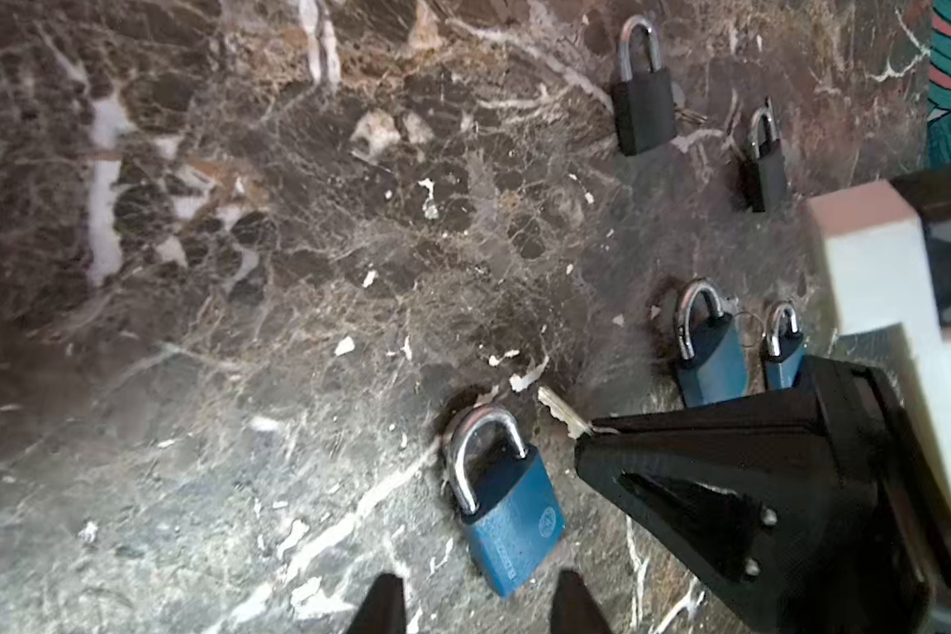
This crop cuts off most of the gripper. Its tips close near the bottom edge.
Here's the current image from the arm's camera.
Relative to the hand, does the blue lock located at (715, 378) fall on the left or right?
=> right
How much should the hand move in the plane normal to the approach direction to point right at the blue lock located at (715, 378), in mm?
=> 124 millimeters to the right, 75 millimeters down
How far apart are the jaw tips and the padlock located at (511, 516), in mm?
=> 104 millimeters
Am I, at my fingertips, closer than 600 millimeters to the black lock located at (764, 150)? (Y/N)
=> Y
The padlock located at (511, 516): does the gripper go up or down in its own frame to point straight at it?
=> down
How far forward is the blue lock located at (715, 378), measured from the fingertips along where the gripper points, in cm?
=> 16.4 centimeters
